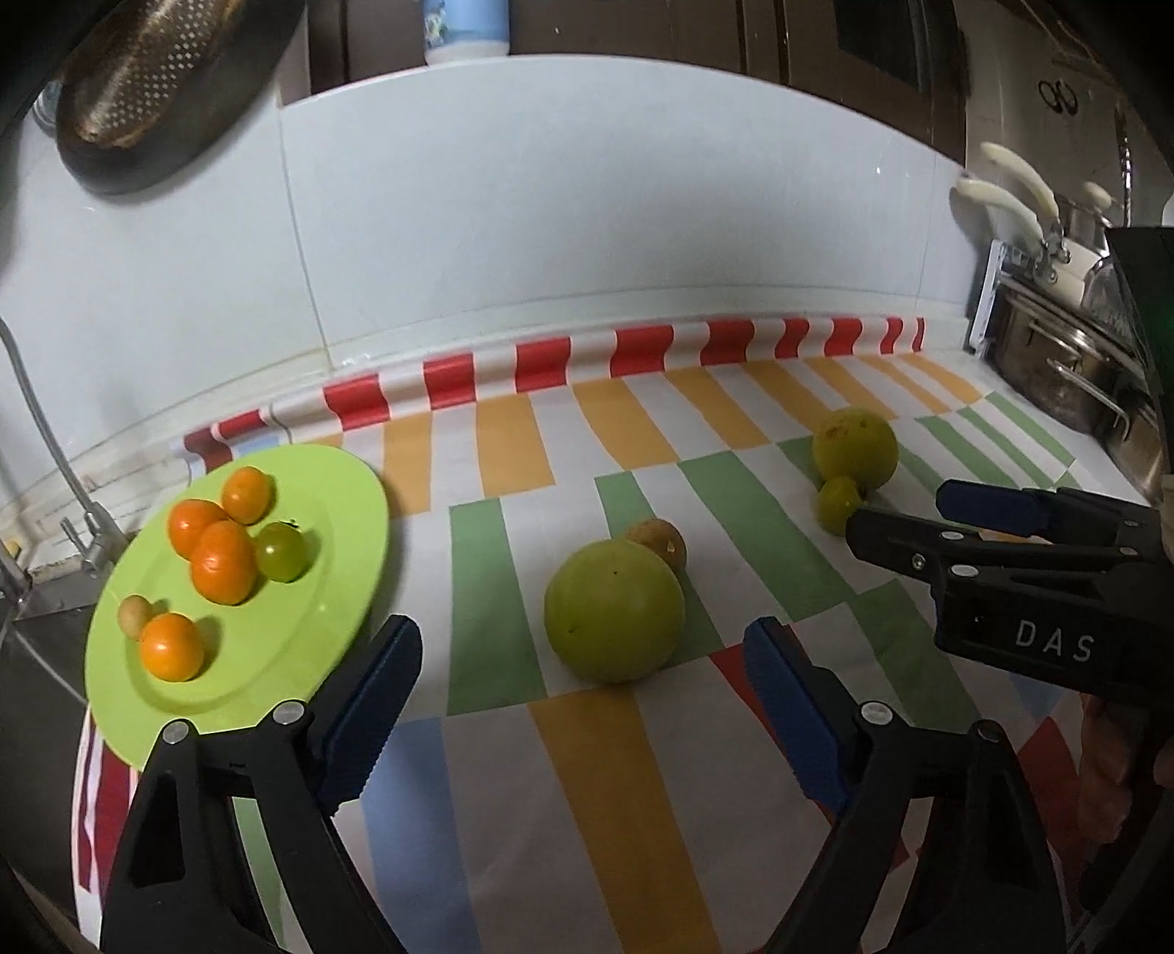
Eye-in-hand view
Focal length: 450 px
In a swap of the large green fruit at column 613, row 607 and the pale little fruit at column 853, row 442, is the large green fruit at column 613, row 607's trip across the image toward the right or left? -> right
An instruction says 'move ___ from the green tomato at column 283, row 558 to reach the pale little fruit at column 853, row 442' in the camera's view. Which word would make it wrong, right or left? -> left
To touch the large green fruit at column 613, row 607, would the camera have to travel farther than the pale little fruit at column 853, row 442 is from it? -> no
